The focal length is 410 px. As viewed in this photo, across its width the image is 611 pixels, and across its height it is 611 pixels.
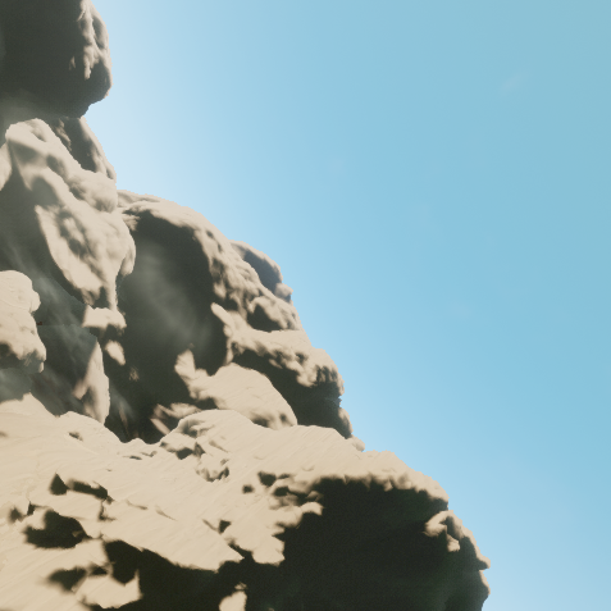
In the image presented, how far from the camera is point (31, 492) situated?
3819 centimetres

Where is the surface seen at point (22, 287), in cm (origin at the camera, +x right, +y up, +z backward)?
(-4115, 256, -5916)

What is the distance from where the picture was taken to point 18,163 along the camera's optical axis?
249 feet

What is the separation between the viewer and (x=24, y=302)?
192ft

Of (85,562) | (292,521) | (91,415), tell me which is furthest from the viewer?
(91,415)

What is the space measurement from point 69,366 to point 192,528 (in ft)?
152

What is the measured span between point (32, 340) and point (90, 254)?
26.6 meters

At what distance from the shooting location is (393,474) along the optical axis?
45305 mm

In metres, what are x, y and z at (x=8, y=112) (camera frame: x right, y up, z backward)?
(-39.36, 25.55, -54.09)

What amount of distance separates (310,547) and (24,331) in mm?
46477

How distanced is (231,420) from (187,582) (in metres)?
31.5

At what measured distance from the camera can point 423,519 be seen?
45.0 m

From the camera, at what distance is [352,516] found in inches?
1714

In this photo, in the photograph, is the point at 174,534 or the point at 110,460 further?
the point at 110,460

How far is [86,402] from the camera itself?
74.2m

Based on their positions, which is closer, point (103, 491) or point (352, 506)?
point (103, 491)

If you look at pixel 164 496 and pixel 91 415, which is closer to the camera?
pixel 164 496

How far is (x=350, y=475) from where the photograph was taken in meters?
44.1

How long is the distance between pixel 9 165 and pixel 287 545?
78.4m

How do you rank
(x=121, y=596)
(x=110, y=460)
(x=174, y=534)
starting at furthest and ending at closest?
1. (x=110, y=460)
2. (x=174, y=534)
3. (x=121, y=596)

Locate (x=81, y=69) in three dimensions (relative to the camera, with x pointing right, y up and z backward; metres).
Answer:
(-30.96, 32.45, -56.51)

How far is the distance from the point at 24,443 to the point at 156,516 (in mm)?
17744

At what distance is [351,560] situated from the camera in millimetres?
43285
